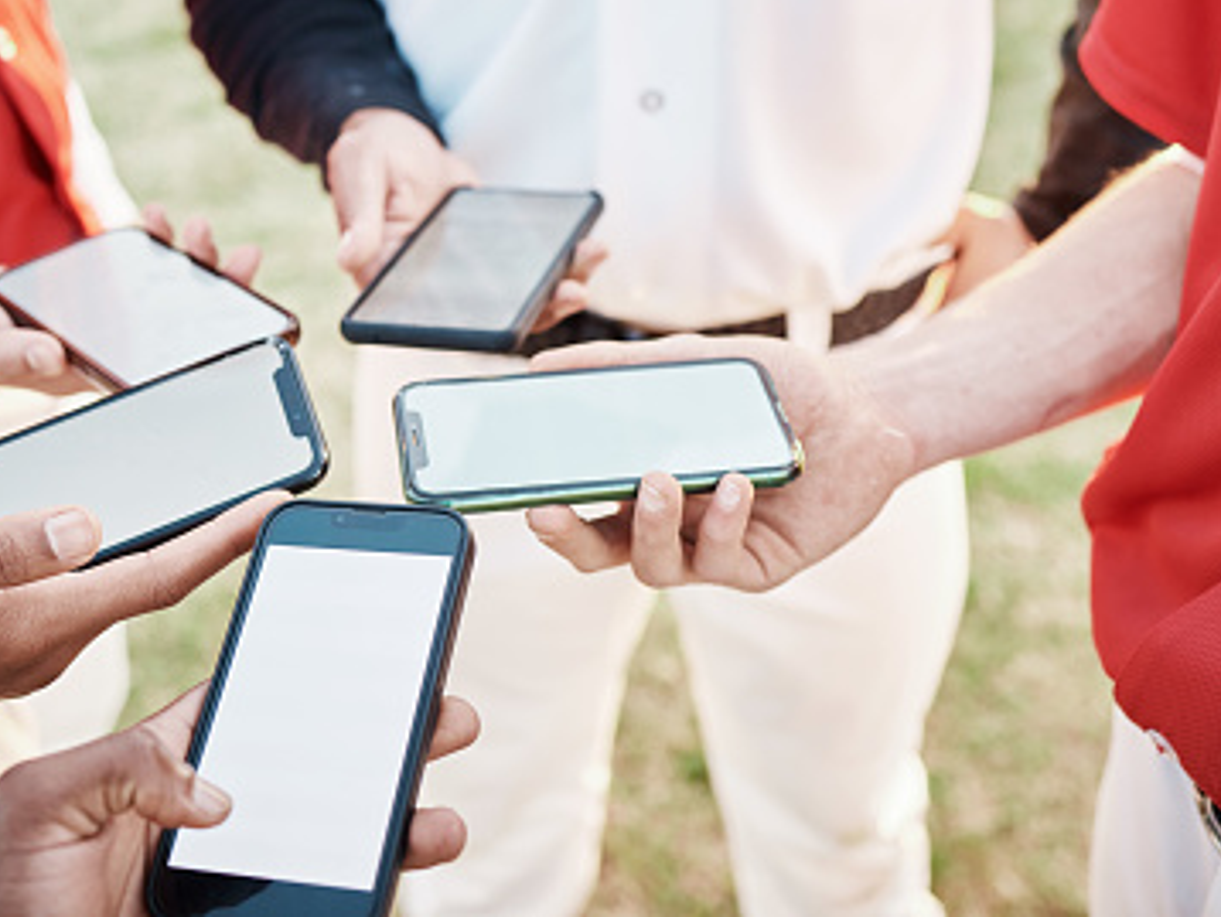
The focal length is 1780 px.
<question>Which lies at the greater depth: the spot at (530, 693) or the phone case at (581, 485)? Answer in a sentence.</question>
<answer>The spot at (530, 693) is farther.</answer>
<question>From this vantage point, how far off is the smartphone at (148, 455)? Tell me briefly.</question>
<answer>Roughly 0.649 m.</answer>
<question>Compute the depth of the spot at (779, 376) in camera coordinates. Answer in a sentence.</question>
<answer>The spot at (779, 376) sits about 0.648 m away.</answer>
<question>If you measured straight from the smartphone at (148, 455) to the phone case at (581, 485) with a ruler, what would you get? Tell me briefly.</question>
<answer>Roughly 0.164 m in a straight line.</answer>
